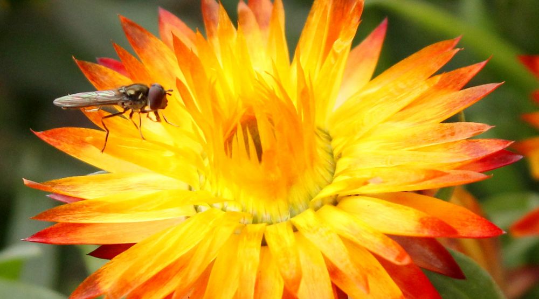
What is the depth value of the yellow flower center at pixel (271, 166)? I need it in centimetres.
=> 7.7 cm
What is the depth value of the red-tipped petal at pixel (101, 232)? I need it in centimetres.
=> 7.6 cm
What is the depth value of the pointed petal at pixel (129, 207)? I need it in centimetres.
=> 7.6 cm
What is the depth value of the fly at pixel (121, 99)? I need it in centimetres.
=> 8.0 cm
